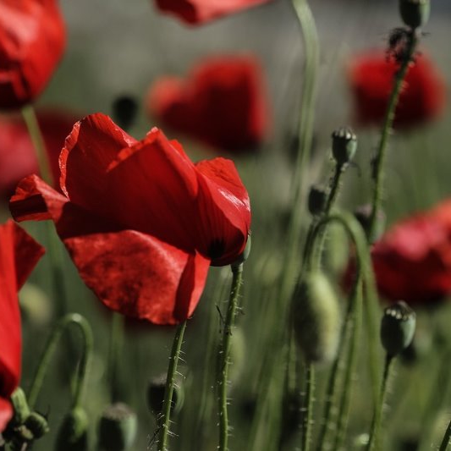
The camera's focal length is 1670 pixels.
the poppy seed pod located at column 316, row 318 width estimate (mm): 12
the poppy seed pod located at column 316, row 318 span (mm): 23
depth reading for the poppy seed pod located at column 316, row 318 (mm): 420
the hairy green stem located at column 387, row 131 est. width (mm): 2
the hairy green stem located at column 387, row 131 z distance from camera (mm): 458
